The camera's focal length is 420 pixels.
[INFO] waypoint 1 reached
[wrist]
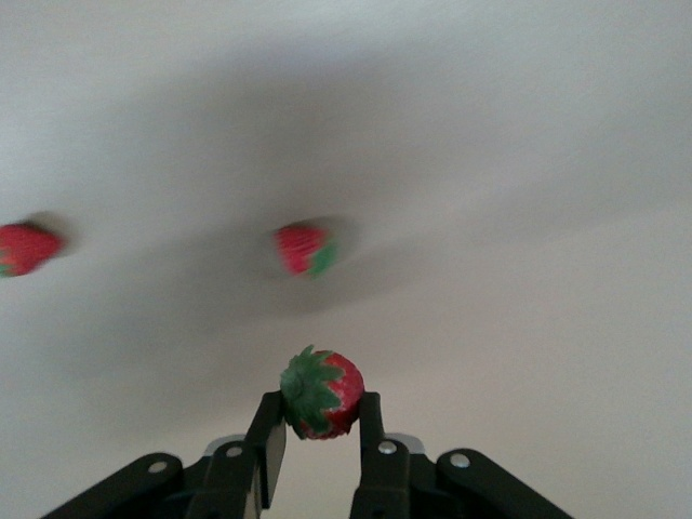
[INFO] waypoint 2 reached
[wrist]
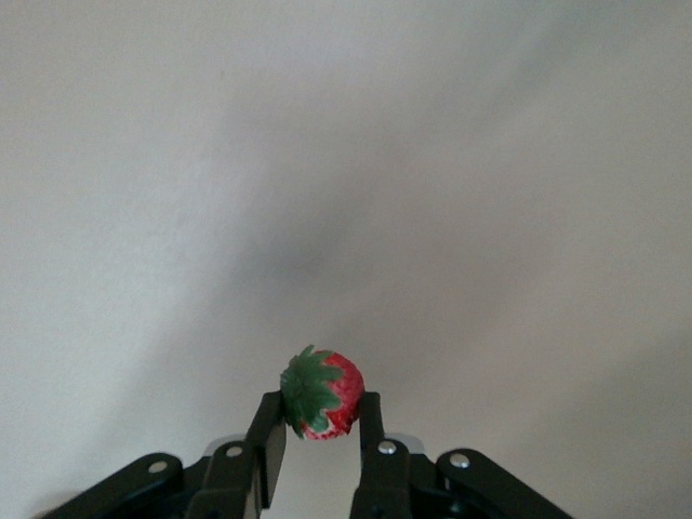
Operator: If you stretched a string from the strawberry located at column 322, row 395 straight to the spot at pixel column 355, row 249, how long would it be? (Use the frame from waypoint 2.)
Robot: roughly 17.6 centimeters
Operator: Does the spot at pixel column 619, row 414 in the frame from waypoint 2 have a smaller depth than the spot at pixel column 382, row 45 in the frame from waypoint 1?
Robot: no
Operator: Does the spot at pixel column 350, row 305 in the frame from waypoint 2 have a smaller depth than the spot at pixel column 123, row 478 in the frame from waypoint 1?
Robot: no
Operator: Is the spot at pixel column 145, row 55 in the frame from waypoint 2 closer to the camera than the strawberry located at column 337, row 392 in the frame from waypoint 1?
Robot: no
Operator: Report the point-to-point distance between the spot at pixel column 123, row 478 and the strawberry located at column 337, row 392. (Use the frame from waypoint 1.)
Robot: roughly 6.9 centimeters
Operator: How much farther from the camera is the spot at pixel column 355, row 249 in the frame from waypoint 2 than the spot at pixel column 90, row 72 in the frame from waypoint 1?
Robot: 10.2 centimeters
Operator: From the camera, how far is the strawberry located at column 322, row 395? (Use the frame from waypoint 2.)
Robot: roughly 15.1 centimeters
